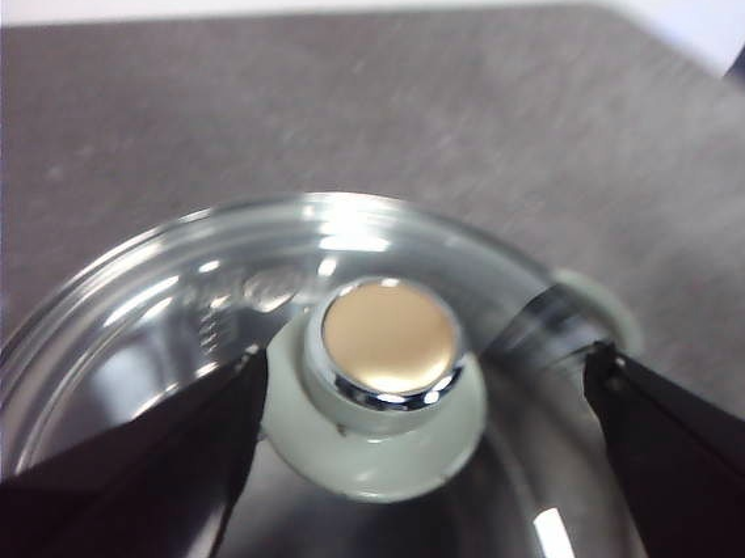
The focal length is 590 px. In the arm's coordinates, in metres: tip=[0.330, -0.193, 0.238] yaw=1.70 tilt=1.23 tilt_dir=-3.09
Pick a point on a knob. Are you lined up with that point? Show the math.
Knob: pixel (387, 363)
Spot straight below the gripper: (389, 481)
Gap right in the picture ≈ -0.006 m
Gap up in the picture ≈ 0.020 m
Picture right, in the arm's axes = (cos(yaw), sin(yaw)) = (cos(1.70), sin(1.70)) = (-0.129, 0.992)
Picture up, in the arm's axes = (-sin(yaw), cos(yaw)) = (-0.992, -0.129)
Move = gap right * picture right + gap up * picture up = -0.006 * (-0.129, 0.992) + 0.020 * (-0.992, -0.129) = (-0.019, -0.009) m
Goal = tip + move = (0.330, -0.193) + (-0.019, -0.009) = (0.311, -0.202) m
Distance to move = sqrt((-0.019)^2 + (-0.009)^2) = 0.021 m
Lined up (within 0.02 m)? 0.021 >= 0.02, so no
